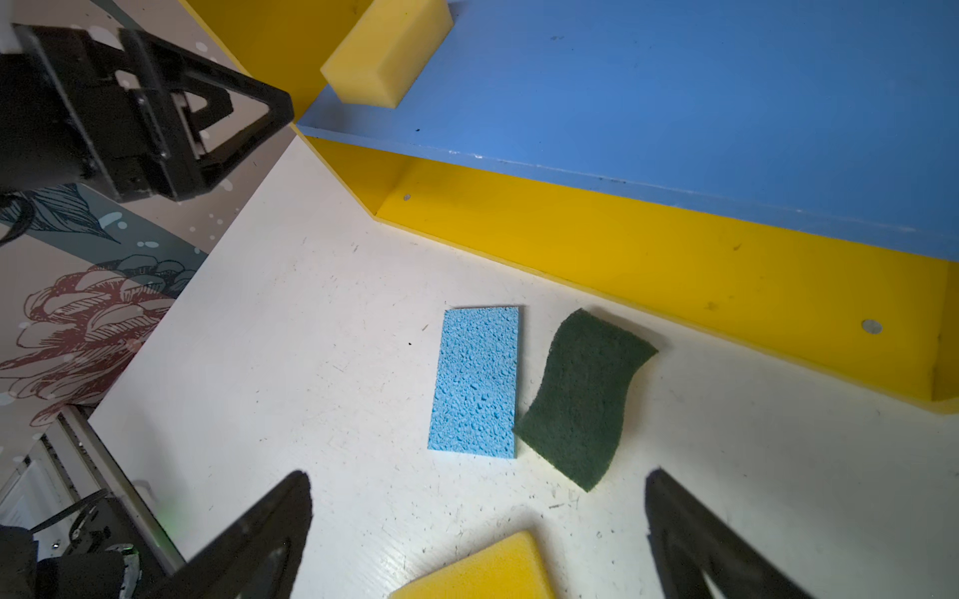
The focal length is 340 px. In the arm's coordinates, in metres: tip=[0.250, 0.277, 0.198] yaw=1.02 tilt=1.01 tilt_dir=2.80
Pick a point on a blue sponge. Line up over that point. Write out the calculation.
Blue sponge: pixel (476, 383)
Where the gripper would land: (556, 496)
Gap right in the image ≈ -0.059 m
Gap up in the image ≈ 0.080 m
Image right, in the arm's axes = (cos(yaw), sin(yaw)) = (cos(1.02), sin(1.02)) = (0.523, 0.852)
Image up, in the arm's axes = (-sin(yaw), cos(yaw)) = (-0.852, 0.523)
Move = gap right × image right + gap up × image up = -0.059 × (0.523, 0.852) + 0.080 × (-0.852, 0.523) = (-0.099, -0.008) m
Target = tip + move = (0.250, 0.277) + (-0.099, -0.008) = (0.151, 0.269) m
Length of the move = √((-0.099)² + (-0.008)²) = 0.099 m
Lined up before the move (within 0.02 m)? 0.099 ≥ 0.02, so no
